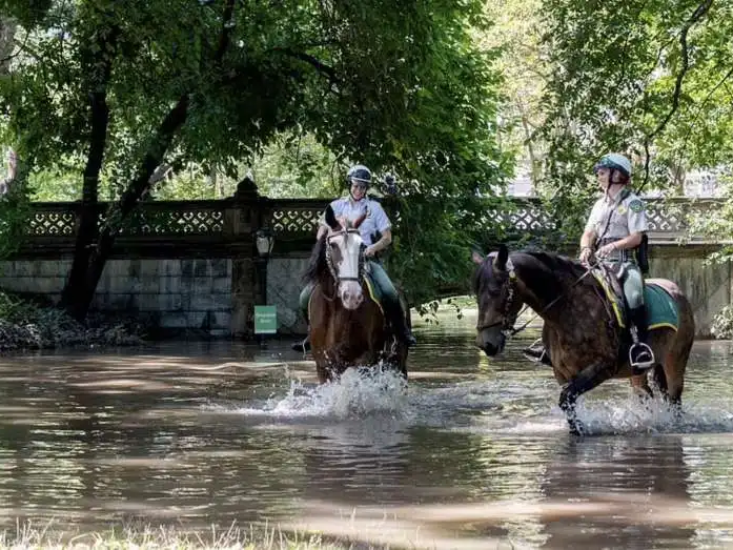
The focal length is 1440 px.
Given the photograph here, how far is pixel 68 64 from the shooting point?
1147 inches

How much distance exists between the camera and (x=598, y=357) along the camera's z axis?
486 inches

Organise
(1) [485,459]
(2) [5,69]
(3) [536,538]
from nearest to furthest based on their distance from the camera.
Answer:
1. (3) [536,538]
2. (1) [485,459]
3. (2) [5,69]

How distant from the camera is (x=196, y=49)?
24829 mm

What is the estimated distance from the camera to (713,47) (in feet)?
80.8

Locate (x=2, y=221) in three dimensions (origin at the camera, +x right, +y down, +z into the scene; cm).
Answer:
(-796, -117, 3162)

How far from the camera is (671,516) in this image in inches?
328

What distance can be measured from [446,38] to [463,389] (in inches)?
482

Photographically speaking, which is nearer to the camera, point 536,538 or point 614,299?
point 536,538

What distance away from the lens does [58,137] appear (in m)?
30.9

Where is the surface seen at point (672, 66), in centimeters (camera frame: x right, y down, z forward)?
(427, -290, 2012)

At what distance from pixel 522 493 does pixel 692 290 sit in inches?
1112

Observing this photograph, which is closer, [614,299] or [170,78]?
[614,299]

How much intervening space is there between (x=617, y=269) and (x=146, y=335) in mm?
22017

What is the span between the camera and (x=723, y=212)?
1258 inches

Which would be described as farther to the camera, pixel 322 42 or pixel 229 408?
pixel 322 42

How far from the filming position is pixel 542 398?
55.9 feet

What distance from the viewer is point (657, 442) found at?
1210cm

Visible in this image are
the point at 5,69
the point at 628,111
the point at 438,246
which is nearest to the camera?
the point at 628,111

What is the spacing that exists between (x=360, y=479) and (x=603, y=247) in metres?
3.77

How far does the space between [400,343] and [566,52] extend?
20.1ft

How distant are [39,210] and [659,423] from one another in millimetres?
23672

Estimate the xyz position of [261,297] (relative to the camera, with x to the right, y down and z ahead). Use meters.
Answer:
(-2.49, 0.52, 34.20)
